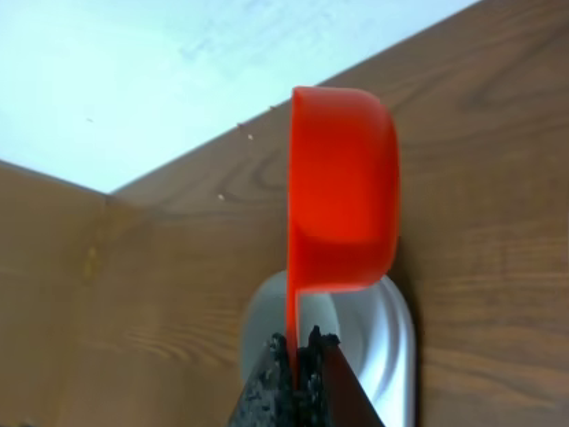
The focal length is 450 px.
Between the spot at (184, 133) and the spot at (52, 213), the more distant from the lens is the spot at (52, 213).
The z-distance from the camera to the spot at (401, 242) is 15.9 inches.
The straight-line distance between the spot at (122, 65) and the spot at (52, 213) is 21.6 inches.
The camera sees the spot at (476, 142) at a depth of 14.9 inches.
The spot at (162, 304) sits 28.0 inches from the camera.
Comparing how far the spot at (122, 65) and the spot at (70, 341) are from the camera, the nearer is the spot at (122, 65).
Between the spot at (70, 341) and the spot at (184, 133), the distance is 22.1 inches.
